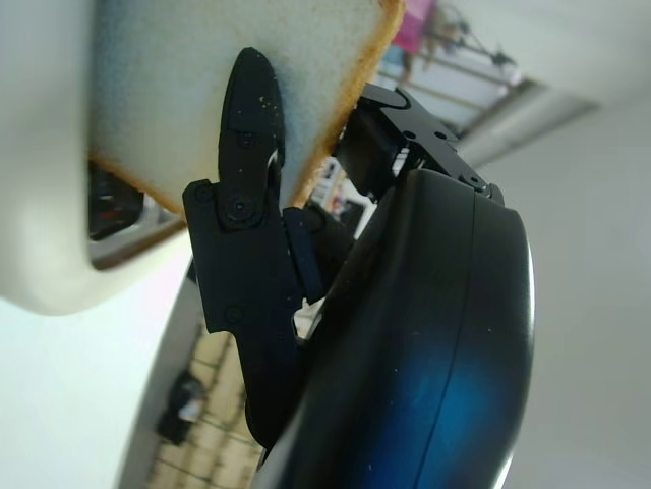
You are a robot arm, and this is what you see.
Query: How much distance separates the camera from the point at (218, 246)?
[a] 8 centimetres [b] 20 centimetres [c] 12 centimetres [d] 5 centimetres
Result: a
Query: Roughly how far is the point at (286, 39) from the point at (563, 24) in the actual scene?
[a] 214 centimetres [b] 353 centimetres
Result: b
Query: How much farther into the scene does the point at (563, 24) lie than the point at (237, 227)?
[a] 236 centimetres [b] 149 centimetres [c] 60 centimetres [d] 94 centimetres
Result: a
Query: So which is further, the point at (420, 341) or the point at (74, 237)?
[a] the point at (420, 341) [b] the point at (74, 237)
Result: b
